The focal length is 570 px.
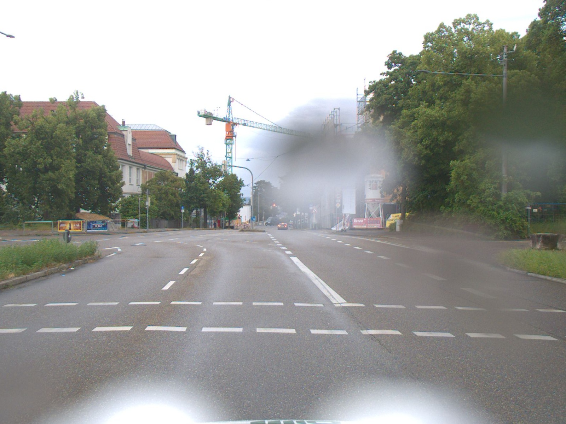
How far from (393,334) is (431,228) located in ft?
118

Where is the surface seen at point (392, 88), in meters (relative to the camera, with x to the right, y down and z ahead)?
(8.51, -9.15, 44.62)

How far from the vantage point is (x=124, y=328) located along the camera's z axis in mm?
7328

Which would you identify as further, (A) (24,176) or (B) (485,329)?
(A) (24,176)

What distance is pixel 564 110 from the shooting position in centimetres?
1907

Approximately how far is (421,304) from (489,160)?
27.1 meters

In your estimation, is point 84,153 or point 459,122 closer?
point 459,122

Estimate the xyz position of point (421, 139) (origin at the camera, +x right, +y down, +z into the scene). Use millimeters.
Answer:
(9380, -4733, 39100)

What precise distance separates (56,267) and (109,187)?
149 ft

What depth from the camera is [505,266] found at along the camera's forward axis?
700 inches

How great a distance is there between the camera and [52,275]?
1428 centimetres

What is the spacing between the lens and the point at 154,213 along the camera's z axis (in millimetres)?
67207

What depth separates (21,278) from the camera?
12410 millimetres

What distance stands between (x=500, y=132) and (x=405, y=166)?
252 inches

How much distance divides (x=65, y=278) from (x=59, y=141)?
3982 cm

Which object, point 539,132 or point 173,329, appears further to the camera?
point 539,132

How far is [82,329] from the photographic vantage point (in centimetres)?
730

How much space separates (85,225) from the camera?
167 feet

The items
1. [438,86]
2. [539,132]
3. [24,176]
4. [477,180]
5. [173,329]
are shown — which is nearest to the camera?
[173,329]

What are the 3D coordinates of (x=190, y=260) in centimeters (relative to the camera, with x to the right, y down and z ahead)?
(-298, 150, 1832)

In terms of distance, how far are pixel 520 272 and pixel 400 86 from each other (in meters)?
29.7

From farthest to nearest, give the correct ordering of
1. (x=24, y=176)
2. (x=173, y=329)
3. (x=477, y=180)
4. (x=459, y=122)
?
(x=24, y=176), (x=459, y=122), (x=477, y=180), (x=173, y=329)

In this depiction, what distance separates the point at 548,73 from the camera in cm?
2052
